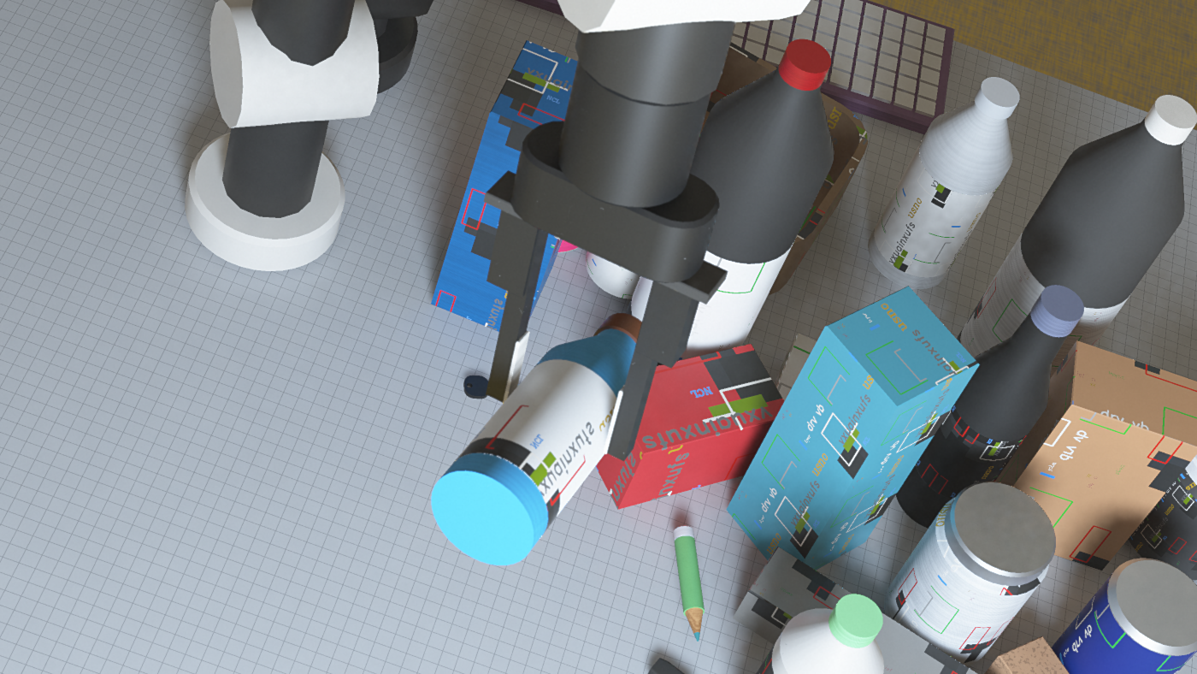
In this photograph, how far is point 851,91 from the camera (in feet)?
5.974

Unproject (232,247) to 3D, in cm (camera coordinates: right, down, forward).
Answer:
(-25.9, -6.3, 154.9)

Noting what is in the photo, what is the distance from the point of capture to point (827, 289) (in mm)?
1697

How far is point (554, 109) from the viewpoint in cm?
144.8

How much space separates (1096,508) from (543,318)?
0.420m

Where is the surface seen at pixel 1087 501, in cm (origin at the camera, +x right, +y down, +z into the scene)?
(34.4, 11.6, 154.0)

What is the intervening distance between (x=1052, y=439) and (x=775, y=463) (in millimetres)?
194

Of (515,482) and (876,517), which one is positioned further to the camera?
(876,517)

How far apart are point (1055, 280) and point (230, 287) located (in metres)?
0.581

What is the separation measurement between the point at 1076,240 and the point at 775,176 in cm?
23.0

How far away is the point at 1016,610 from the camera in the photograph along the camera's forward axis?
145.6cm

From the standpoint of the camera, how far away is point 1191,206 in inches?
73.29

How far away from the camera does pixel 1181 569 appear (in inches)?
62.69

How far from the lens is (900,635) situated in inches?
57.82

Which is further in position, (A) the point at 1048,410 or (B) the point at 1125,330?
(B) the point at 1125,330

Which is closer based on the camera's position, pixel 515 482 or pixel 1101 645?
pixel 515 482

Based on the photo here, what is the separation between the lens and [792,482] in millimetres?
1468
